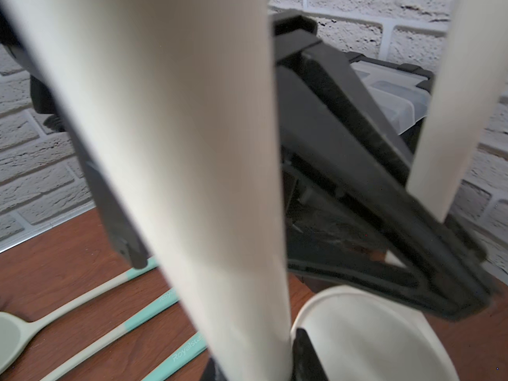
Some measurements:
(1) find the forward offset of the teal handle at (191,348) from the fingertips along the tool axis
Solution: Estimated 11.5 cm.
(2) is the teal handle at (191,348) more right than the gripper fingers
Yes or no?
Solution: No.
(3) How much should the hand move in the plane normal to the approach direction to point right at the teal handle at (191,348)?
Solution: Shift 7.8 cm to the left and 16.5 cm down.
